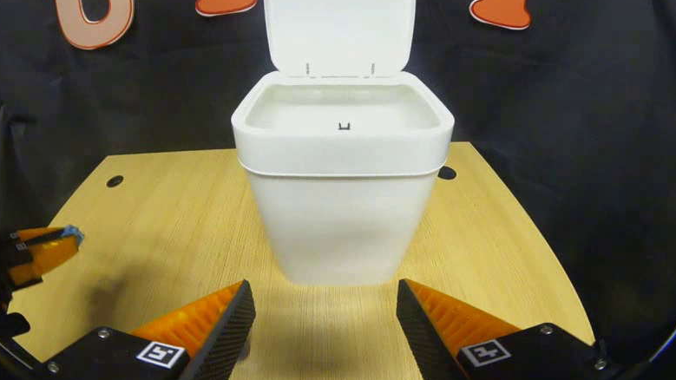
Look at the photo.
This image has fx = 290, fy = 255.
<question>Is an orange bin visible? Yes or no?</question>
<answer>no</answer>
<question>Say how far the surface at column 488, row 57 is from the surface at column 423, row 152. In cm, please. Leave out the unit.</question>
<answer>42.4</answer>
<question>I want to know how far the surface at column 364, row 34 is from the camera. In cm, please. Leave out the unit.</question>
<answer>30.1</answer>
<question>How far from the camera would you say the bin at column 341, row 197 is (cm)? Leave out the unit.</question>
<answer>24.9</answer>
